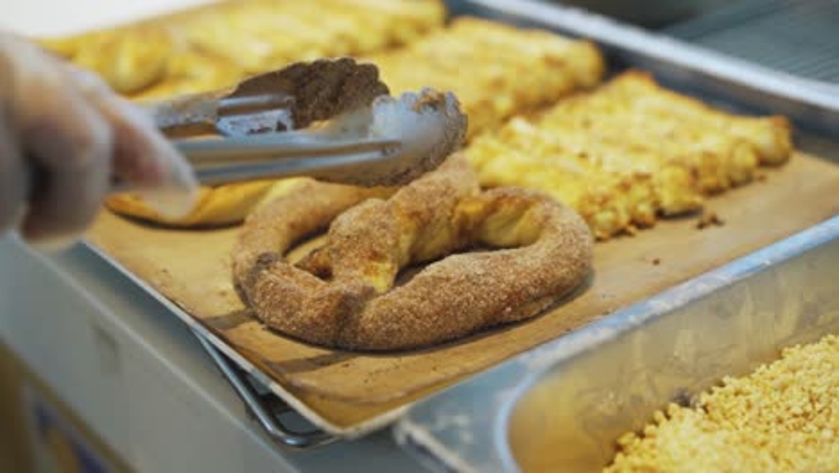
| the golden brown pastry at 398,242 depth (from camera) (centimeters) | 74.5 |
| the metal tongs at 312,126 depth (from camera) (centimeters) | 67.4 |
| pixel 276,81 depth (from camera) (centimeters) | 68.1 |
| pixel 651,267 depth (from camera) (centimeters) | 76.5 |
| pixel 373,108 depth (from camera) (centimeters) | 65.4 |
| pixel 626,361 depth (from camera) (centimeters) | 63.9 |
